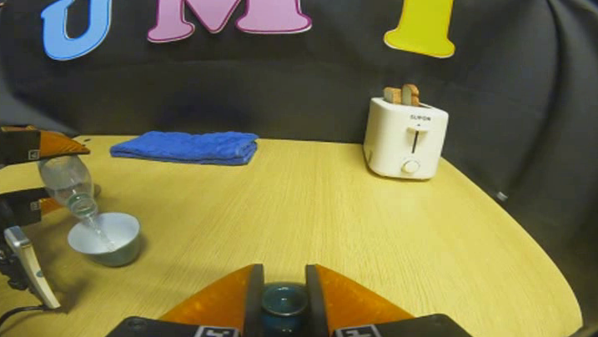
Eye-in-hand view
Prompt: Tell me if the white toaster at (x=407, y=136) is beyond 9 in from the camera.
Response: yes

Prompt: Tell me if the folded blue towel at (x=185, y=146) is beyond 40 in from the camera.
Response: no

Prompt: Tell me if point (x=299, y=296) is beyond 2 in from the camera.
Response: yes

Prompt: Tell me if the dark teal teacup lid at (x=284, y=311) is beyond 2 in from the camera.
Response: yes

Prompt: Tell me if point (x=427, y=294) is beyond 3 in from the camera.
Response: yes

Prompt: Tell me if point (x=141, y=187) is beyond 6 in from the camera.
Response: yes

